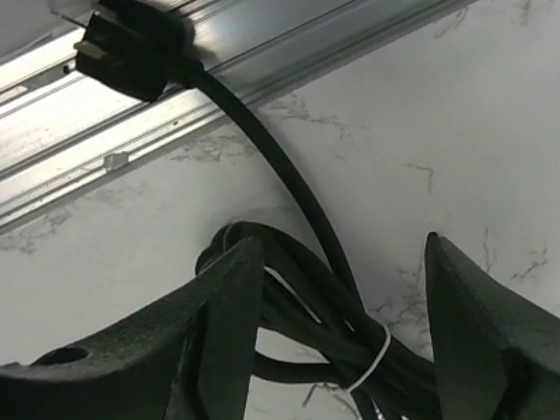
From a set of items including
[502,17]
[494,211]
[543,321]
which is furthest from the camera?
[494,211]

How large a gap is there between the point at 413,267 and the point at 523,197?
54mm

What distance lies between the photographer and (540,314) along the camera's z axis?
0.089m

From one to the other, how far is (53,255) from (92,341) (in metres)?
0.141

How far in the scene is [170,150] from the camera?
20.6 centimetres

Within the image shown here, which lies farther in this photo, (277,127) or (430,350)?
(430,350)

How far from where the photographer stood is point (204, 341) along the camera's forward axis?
9.2 cm

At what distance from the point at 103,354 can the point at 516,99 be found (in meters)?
0.184

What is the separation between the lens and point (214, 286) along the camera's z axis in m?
0.108

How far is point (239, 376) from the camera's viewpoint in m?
0.120

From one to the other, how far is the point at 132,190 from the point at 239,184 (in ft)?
0.127

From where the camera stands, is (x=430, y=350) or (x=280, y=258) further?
(x=430, y=350)

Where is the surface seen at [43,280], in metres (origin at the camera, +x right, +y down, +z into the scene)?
(-0.087, 0.026, 0.218)

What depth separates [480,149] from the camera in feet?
0.695

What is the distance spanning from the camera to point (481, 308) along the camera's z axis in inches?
3.58

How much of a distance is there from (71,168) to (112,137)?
0.061 feet

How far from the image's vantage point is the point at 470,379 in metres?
0.092

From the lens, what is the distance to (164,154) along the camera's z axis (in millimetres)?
207

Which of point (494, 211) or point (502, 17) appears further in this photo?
point (494, 211)

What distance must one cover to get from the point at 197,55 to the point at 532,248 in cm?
15.7

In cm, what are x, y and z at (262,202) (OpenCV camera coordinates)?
(-0.6, -0.3, 21.4)

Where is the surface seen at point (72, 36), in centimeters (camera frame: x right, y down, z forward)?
(-7.1, -6.1, 19.8)

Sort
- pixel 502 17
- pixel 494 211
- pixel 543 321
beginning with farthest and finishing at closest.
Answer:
pixel 494 211, pixel 502 17, pixel 543 321
